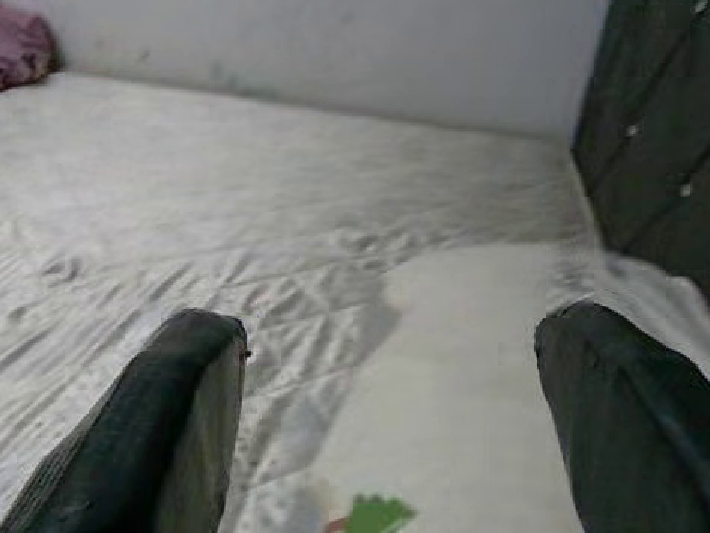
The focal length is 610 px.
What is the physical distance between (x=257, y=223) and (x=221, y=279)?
15.9cm

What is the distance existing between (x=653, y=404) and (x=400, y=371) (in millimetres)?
377

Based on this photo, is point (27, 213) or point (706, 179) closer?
point (706, 179)

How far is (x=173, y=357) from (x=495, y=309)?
41.9cm

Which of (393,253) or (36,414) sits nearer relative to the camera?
(36,414)

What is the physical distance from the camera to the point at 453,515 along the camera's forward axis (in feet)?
1.045

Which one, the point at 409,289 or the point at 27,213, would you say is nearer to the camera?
the point at 409,289

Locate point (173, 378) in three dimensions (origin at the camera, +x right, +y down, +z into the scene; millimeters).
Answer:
(-21, 13, 72)

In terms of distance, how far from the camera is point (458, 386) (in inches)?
15.80

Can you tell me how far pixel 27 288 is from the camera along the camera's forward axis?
0.728 m

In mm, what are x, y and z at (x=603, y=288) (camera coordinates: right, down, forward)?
(202, 18, 495)

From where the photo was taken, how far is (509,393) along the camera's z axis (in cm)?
38.4

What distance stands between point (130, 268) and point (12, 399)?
0.816 feet

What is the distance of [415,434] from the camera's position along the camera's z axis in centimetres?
37.8

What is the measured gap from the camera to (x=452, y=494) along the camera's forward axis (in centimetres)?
32.9

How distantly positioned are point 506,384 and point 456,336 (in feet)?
0.231

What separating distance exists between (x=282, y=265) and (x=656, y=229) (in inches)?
18.17

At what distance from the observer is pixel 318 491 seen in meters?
0.390

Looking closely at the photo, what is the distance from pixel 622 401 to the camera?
0.075m

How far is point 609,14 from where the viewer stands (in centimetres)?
117.1

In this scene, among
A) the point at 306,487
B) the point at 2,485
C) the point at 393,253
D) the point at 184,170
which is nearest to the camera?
the point at 306,487

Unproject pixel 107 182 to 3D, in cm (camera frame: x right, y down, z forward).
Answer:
(-40.0, -13.4, 99.9)

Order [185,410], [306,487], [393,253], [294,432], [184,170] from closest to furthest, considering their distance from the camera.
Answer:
1. [185,410]
2. [306,487]
3. [294,432]
4. [393,253]
5. [184,170]
